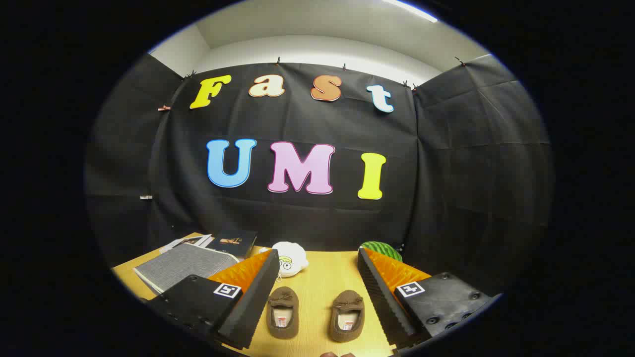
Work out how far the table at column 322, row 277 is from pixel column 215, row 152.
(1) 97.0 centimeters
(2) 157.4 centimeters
(1)
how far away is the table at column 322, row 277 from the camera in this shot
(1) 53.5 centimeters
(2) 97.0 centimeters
(1)
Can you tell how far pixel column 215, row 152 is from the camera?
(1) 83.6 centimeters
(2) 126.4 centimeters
(1)
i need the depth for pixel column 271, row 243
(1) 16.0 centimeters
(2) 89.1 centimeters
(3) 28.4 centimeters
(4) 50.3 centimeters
(2)
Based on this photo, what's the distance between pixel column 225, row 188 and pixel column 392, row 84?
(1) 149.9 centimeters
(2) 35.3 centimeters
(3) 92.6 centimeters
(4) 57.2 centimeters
(1)
